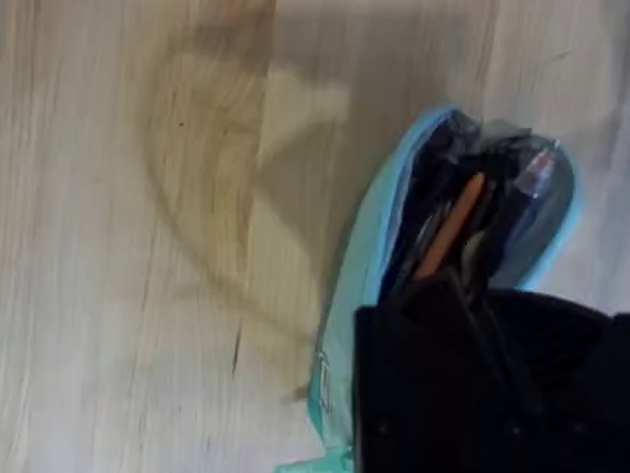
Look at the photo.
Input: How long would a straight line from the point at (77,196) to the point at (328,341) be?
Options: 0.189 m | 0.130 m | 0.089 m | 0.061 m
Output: 0.189 m
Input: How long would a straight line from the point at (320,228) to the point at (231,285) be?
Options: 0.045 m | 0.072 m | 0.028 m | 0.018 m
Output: 0.072 m
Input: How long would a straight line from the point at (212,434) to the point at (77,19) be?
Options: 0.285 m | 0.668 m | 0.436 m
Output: 0.285 m
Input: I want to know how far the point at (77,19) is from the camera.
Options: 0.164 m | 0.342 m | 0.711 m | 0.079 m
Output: 0.342 m
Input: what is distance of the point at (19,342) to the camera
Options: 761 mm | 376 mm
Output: 376 mm
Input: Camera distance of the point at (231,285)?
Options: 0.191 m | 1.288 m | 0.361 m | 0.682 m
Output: 0.361 m
